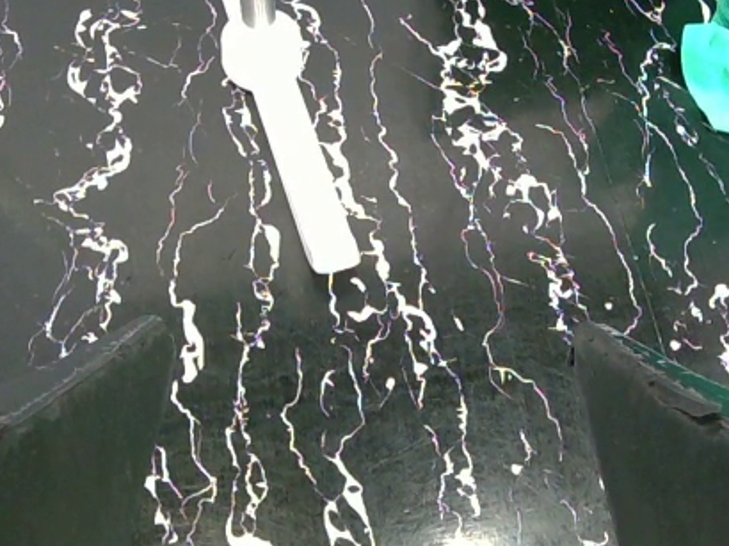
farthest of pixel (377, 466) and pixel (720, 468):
Pixel (377, 466)
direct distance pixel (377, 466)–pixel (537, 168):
23.8cm
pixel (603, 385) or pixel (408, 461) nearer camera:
Pixel (603, 385)
